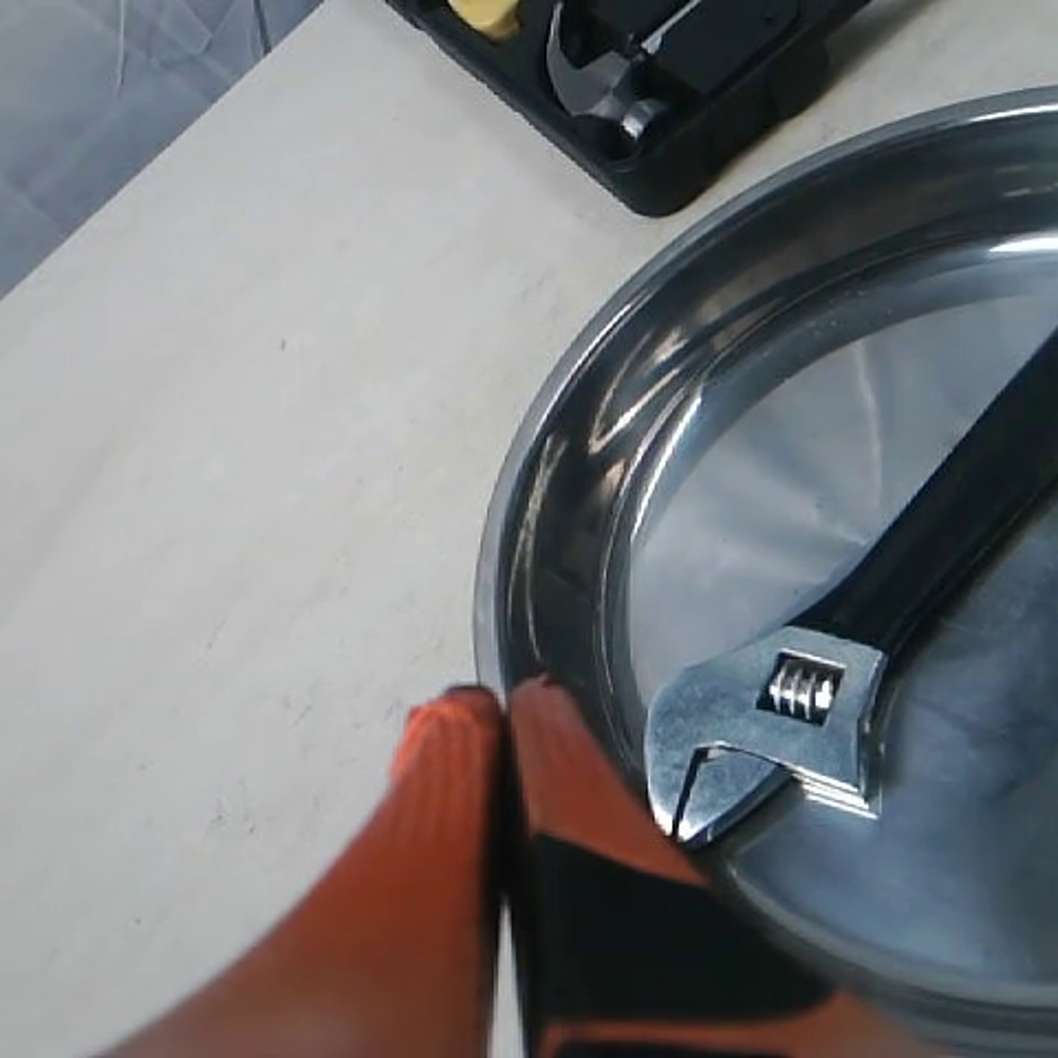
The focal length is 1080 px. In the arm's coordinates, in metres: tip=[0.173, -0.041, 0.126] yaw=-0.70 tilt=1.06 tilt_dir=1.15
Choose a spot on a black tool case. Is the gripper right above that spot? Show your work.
Black tool case: at (741, 67)
Going straight down, the gripper lands at: (804, 1014)
Offset right in the picture ≈ 0.033 m, ignoring height (the point only appears left of the landing spot because of the viewpoint)
Offset up in the picture ≈ 0.273 m
Picture right, in the arm's axes = (cos(yaw), sin(yaw)) = (cos(-0.70), sin(-0.70)) = (0.765, -0.644)
Picture up, in the arm's axes = (-sin(yaw), cos(yaw)) = (0.644, 0.765)
Move = offset right * picture right + offset up * picture up = 0.033 * (0.765, -0.644) + 0.273 * (0.644, 0.765) = (0.201, 0.188) m
Target = tip + move = (0.173, -0.041) + (0.201, 0.188) = (0.374, 0.147) m
Length of the move = sqrt(0.201^2 + 0.188^2) = 0.275 m
Lined up (within 0.02 m)? 0.275 >= 0.02, so no
